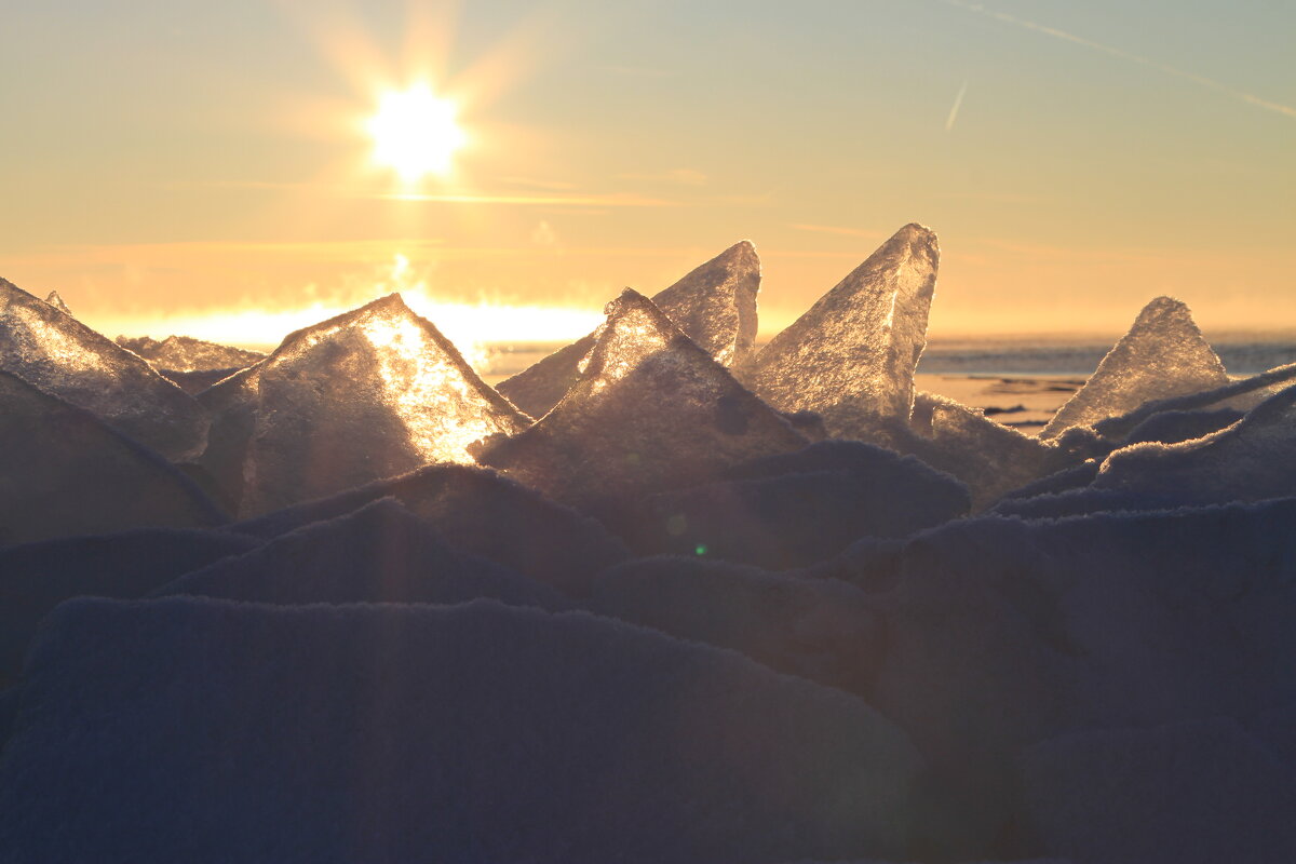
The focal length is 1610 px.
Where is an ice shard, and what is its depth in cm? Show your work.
Location: (348, 408)
Edges: (207, 453), (477, 377)
Span in pixels = sqrt((477 - 207)**2 + (453 - 377)**2) = 280 px
Actual span ~ 40.0 cm
Distance = focal length * actual span / span in pixels = 1610 * 40.0 / 280 = 230.0 cm
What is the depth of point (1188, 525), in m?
1.80
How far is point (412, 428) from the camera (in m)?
2.26
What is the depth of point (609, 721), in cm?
162.4
